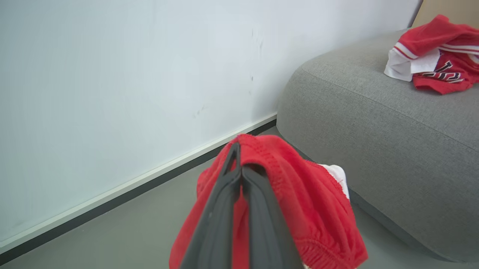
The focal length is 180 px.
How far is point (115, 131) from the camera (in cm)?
40.7
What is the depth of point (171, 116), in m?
0.48
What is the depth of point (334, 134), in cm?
42.9
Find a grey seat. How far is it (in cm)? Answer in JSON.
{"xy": [391, 131], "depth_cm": 34.4}
